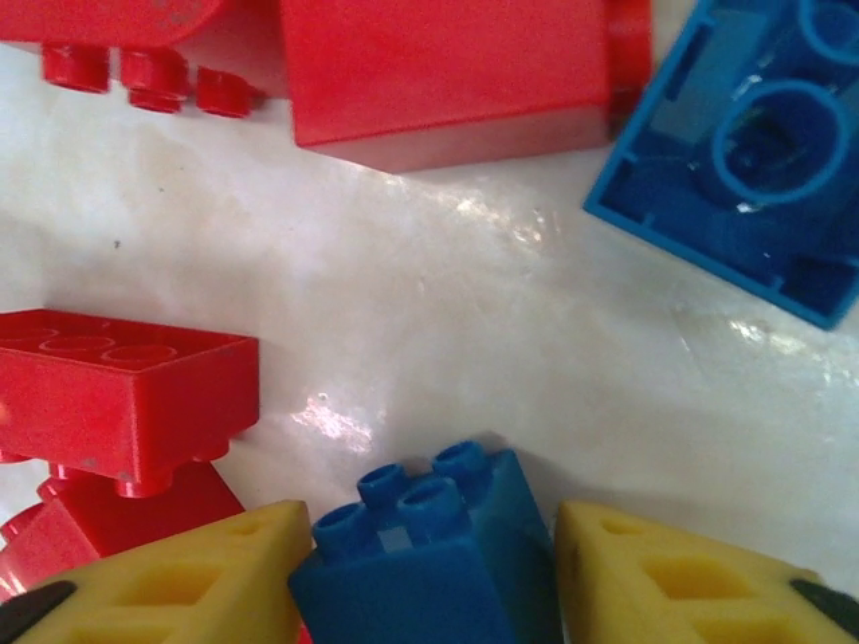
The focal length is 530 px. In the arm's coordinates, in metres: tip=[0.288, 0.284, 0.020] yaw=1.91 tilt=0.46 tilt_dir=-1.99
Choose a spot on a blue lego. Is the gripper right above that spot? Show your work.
Blue lego: at (439, 560)
Going straight down, the gripper lands at: (433, 527)
Offset right in the picture ≈ 0.009 m
Offset up in the picture ≈ 0.007 m (measured parallel to the ground, though from here the point appears below the landing spot)
Picture right, in the arm's axes = (cos(yaw), sin(yaw)) = (cos(1.91), sin(1.91)) = (-0.333, 0.943)
Picture up, in the arm's axes = (-sin(yaw), cos(yaw)) = (-0.943, -0.333)
Move = offset right * picture right + offset up * picture up = 0.009 * (-0.333, 0.943) + 0.007 * (-0.943, -0.333) = (-0.010, 0.006) m
Target = tip + move = (0.288, 0.284) + (-0.010, 0.006) = (0.278, 0.290) m
Length of the move = sqrt((-0.010)^2 + 0.006^2) = 0.012 m
Lined up (within 0.02 m)? 0.012 < 0.02, so yes
